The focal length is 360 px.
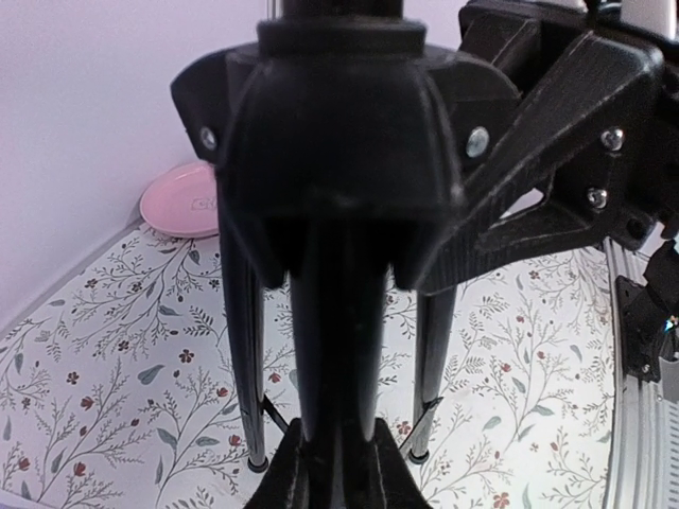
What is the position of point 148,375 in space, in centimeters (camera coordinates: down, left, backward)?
(13.4, 20.0, -33.3)

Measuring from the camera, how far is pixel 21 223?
35.0cm

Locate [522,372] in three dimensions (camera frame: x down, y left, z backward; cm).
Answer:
(14.1, -21.4, -36.2)

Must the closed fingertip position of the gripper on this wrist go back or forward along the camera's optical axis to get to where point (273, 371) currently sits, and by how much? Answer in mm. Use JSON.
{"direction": "forward", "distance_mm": 261}

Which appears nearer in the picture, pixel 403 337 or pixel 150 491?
pixel 150 491

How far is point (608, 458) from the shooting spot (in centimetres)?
27.3

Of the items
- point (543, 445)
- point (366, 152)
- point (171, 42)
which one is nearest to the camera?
point (366, 152)

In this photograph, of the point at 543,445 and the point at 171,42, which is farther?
the point at 171,42

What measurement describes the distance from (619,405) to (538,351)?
135 millimetres

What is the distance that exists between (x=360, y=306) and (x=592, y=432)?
0.420 metres

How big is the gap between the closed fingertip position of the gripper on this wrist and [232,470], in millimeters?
249

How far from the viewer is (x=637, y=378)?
34.6cm

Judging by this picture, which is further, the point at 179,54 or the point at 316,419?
the point at 179,54

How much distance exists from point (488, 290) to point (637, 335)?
0.801 ft

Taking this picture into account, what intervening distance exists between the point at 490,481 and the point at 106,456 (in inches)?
14.45

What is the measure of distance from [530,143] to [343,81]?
0.153 ft

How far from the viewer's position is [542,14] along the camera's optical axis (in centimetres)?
8.4

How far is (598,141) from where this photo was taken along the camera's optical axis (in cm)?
7.7

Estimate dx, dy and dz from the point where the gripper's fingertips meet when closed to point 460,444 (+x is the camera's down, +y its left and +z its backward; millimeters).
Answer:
(137, -120, -209)

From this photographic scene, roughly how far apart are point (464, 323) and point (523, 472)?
191 mm

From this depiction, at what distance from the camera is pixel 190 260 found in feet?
1.517

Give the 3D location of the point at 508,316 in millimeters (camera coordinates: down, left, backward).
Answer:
(86, -221, -424)

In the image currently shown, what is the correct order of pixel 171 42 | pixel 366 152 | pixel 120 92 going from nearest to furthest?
pixel 366 152 → pixel 120 92 → pixel 171 42

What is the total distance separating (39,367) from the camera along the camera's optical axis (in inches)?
12.33

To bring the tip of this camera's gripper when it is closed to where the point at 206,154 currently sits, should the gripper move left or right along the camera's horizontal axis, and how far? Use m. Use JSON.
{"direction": "left", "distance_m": 0.028}

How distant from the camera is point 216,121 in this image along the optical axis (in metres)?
0.064

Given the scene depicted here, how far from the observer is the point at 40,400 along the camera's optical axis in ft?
0.936
